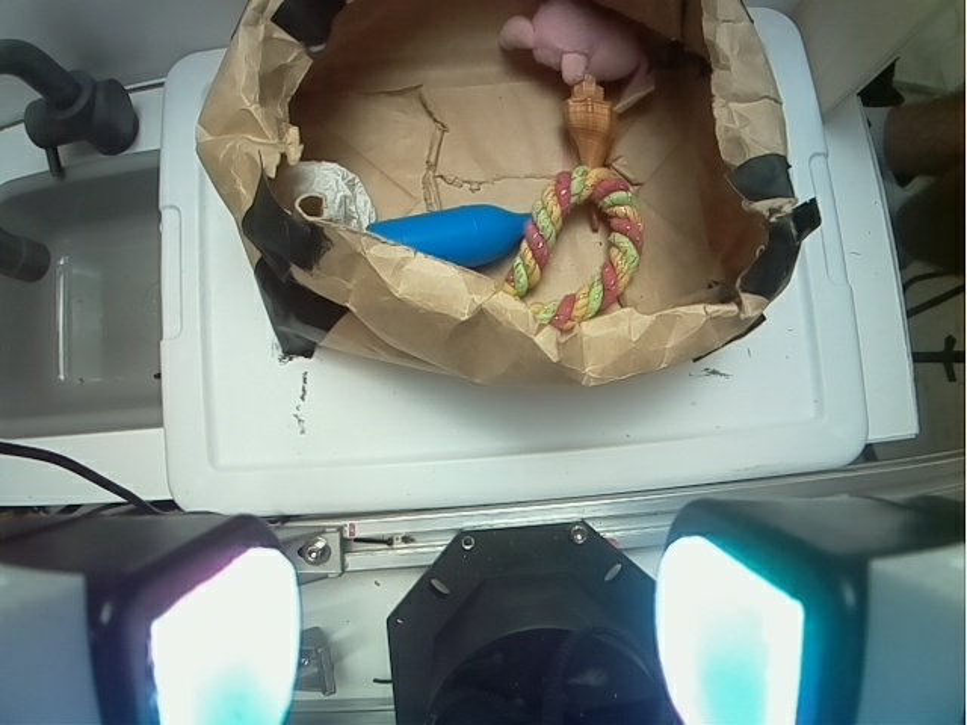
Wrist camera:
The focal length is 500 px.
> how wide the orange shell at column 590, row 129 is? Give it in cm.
2.7
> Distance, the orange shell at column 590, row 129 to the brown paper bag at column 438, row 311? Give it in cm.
16.1
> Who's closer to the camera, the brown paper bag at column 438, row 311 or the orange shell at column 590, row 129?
brown paper bag
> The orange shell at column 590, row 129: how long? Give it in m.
0.047
